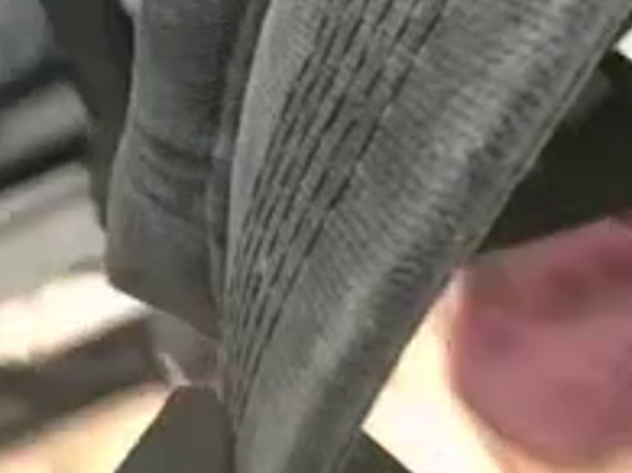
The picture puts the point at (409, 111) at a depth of 83 millimetres.
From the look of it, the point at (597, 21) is 76 millimetres from the camera.
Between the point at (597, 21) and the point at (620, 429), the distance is 534 millimetres.
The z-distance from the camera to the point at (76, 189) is 1075 millimetres.
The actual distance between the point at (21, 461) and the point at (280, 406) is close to 708 millimetres.
